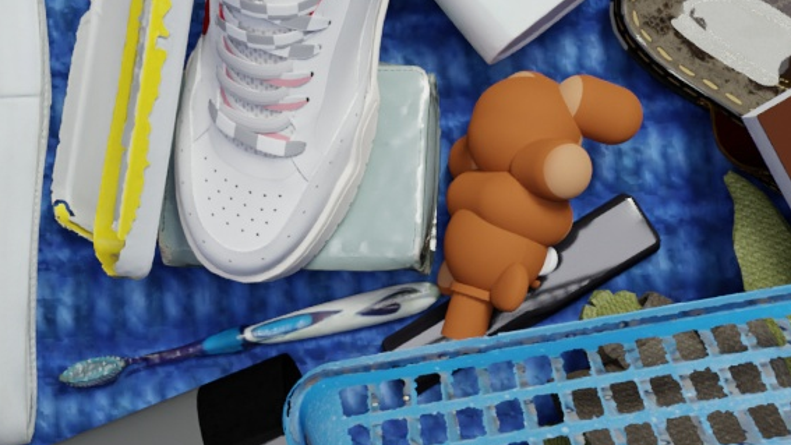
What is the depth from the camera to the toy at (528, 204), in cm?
57.0
